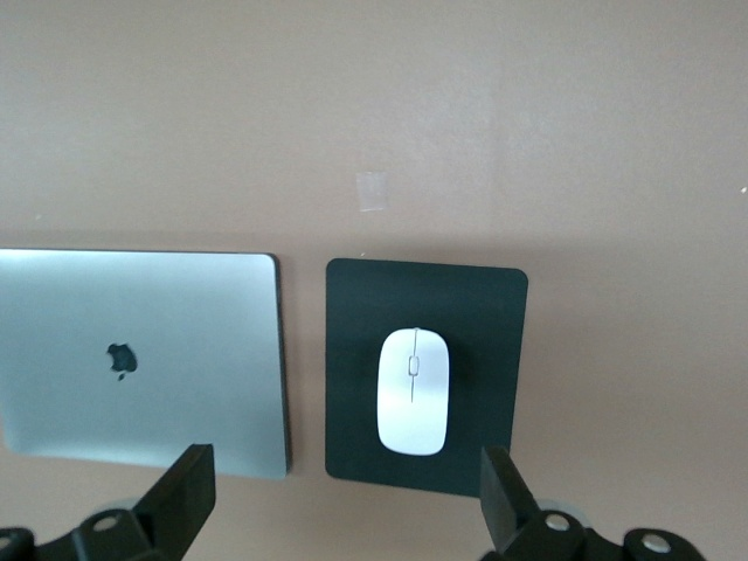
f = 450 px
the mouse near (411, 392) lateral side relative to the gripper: Right.
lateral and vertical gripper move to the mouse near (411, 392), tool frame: Right: 3.8 centimetres and down: 4.1 centimetres.
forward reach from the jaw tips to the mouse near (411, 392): 19.8 centimetres.
